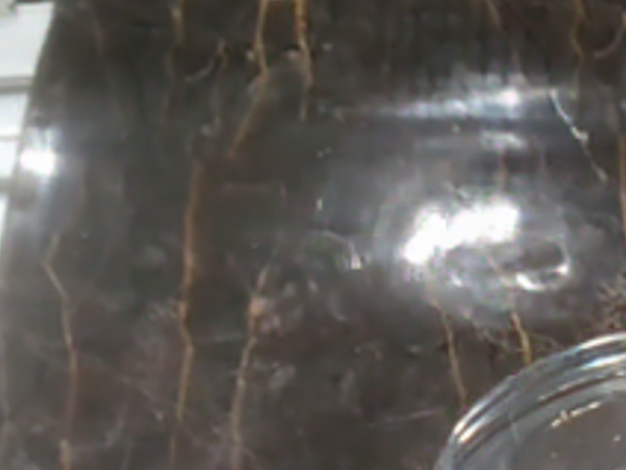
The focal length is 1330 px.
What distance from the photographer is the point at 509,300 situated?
16.53 inches

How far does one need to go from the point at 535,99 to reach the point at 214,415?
0.503 feet

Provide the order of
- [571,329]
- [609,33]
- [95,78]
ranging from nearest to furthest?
1. [571,329]
2. [609,33]
3. [95,78]

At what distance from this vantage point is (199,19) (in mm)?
511

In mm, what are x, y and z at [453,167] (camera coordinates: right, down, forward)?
(47, -23, 451)

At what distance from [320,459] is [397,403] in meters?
0.029

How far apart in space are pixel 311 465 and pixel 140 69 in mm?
175

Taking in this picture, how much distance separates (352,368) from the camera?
1.378ft

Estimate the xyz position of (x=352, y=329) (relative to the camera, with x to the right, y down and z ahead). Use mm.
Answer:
(13, 30, 427)

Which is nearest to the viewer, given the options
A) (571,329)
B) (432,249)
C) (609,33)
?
(571,329)

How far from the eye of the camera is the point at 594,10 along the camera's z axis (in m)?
0.472

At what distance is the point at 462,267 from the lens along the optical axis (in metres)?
0.430

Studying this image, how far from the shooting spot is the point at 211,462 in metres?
0.415

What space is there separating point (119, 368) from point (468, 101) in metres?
0.148

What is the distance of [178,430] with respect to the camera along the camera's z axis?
423mm

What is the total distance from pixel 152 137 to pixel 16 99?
6.0 centimetres

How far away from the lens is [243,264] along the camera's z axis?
449 millimetres

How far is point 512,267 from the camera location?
16.75 inches

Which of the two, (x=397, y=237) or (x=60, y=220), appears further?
(x=60, y=220)

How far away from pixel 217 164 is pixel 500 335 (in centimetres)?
12.2

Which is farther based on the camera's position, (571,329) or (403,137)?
(403,137)

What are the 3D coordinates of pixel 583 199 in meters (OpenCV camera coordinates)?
(0.088, -0.012, 0.433)
